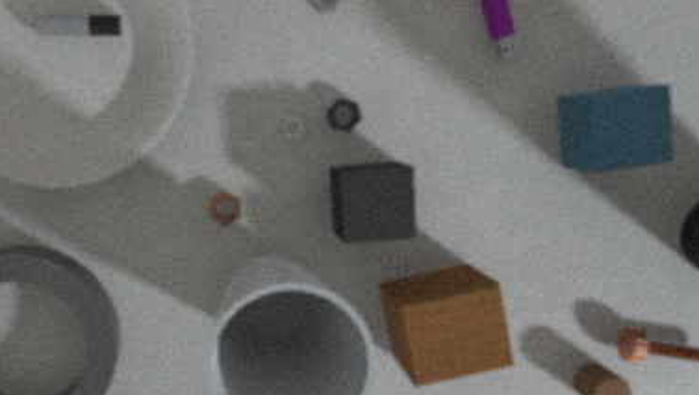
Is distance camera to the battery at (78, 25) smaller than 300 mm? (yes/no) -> No
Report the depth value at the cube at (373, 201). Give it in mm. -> Roughly 384 mm
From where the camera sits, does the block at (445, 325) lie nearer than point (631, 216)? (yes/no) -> Yes
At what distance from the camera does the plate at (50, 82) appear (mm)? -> Roughly 377 mm
